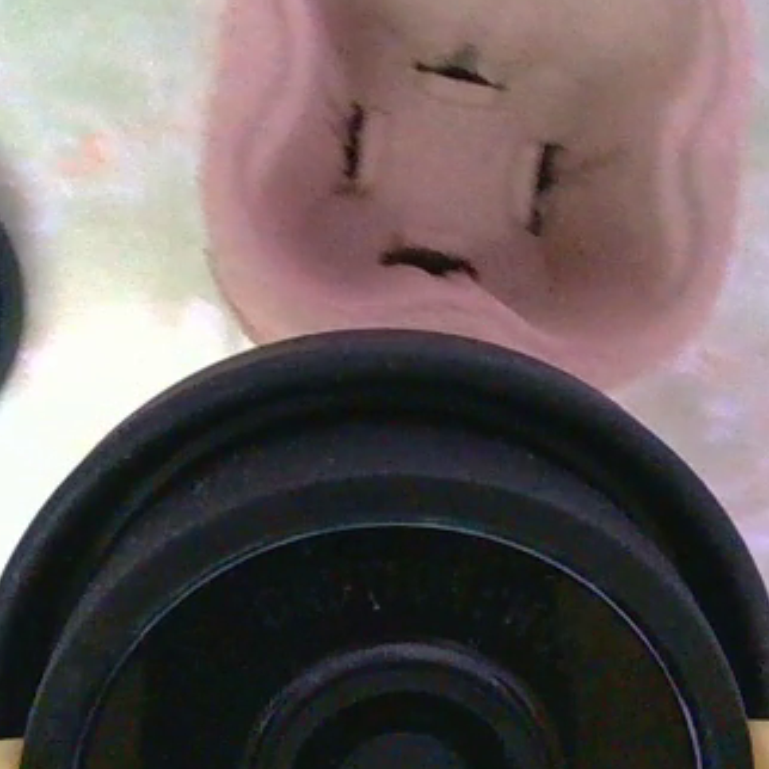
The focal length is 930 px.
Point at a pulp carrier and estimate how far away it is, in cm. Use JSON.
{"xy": [471, 111], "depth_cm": 21.8}
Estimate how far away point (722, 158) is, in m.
0.185
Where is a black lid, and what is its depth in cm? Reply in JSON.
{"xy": [388, 636], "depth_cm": 8.2}
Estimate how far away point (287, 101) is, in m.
0.175
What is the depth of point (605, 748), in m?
0.086
